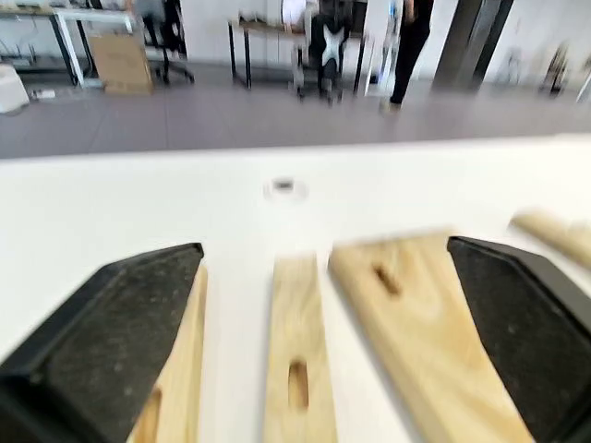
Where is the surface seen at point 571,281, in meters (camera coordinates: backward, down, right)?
(-0.061, 0.010, 0.058)

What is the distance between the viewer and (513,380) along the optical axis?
6.7cm

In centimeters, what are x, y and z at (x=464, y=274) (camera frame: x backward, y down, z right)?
(-8.9, 1.2, 4.9)

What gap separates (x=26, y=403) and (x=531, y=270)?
3.88 inches

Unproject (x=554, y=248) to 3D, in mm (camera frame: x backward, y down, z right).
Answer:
(-340, 15, 301)

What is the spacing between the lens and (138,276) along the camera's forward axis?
0.216 ft

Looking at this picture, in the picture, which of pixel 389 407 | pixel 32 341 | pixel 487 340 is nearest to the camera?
pixel 32 341

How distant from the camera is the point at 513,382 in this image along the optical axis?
67 millimetres

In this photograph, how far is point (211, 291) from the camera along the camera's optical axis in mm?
256

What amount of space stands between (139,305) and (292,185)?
377 millimetres

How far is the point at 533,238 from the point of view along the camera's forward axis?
36.2cm

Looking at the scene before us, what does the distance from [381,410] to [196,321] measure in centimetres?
14.4

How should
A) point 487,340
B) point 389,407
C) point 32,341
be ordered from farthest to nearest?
point 389,407
point 487,340
point 32,341

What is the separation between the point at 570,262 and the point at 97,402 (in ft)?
1.42

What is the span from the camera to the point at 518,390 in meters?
0.07

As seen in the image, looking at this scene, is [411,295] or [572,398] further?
[411,295]

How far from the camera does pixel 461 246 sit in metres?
0.09

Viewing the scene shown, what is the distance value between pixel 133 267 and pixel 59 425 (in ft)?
0.10

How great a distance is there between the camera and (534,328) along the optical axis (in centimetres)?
6.1

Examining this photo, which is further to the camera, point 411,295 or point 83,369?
point 411,295

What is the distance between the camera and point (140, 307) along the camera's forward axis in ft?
0.22

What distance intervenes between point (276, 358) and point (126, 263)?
15.1 cm
